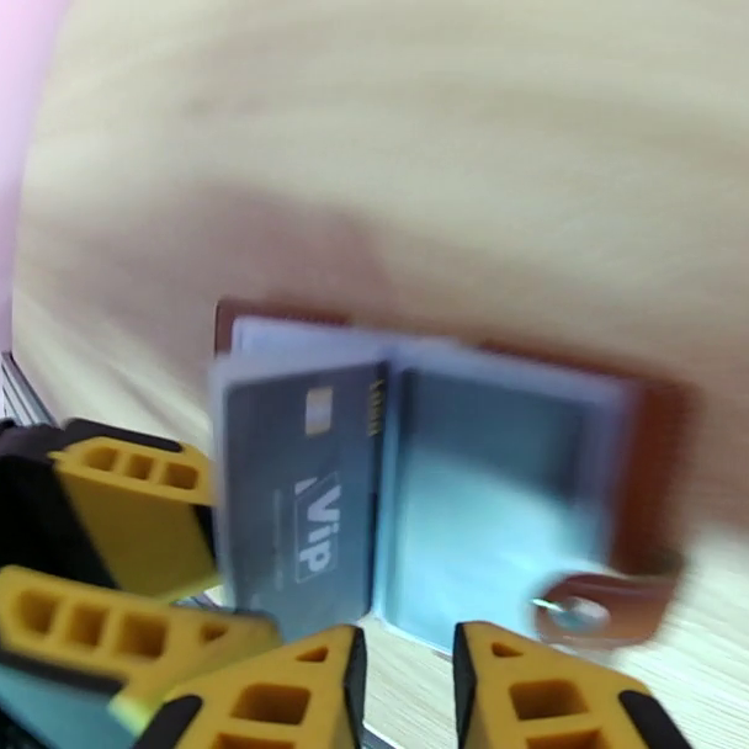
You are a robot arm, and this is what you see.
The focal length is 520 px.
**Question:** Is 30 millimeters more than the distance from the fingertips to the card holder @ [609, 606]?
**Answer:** no

